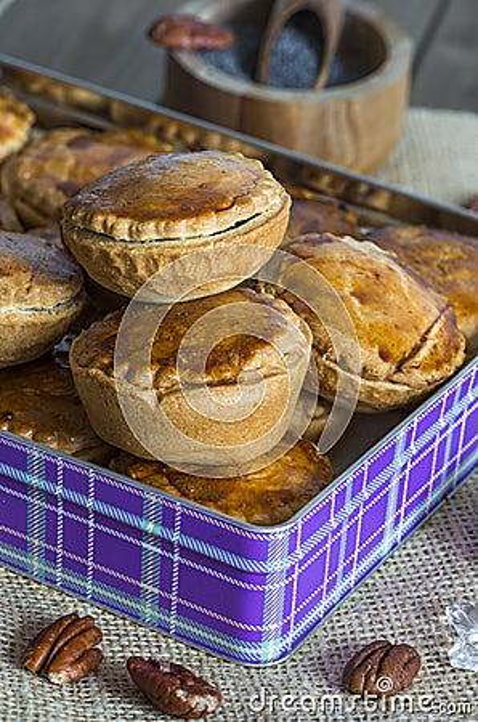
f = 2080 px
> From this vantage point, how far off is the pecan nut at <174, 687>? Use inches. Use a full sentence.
The camera sees the pecan nut at <174, 687> at a depth of 23.7 in.
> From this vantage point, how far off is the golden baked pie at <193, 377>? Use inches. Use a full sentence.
The camera sees the golden baked pie at <193, 377> at a depth of 24.2 in.
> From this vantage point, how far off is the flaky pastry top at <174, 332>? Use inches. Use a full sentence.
The camera sees the flaky pastry top at <174, 332> at a depth of 24.7 in.
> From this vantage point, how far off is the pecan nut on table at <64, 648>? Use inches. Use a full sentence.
The camera sees the pecan nut on table at <64, 648> at a depth of 24.3 in.
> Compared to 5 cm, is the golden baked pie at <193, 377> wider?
Yes
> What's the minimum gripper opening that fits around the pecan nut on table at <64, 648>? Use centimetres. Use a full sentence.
The estimated width of the pecan nut on table at <64, 648> is 1.8 cm.
